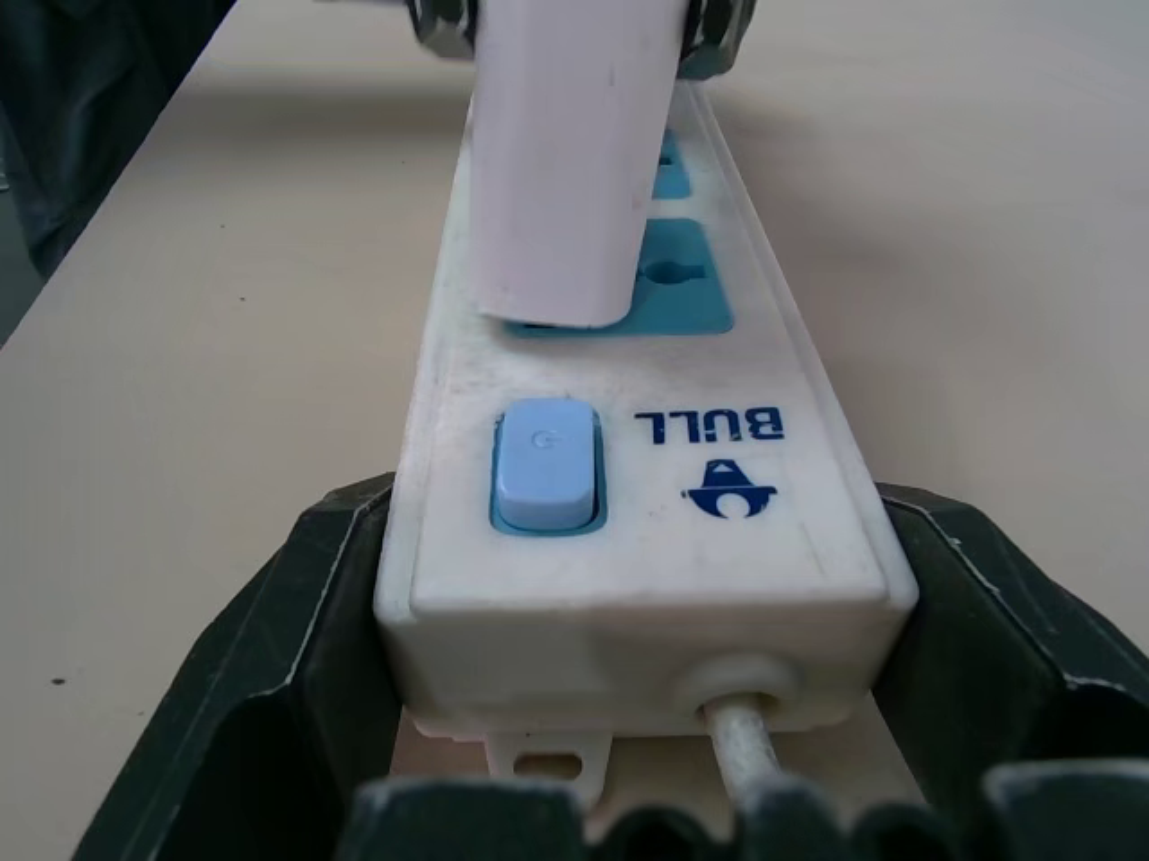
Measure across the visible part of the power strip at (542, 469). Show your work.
True span ~ 5.7 cm
Edges: (390, 520), (824, 375)
Span in the image = sqrt((824 - 390)**2 + (520 - 375)**2) = 458 px
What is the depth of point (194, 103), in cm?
24.6
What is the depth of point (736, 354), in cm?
9.4
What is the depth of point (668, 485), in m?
0.078
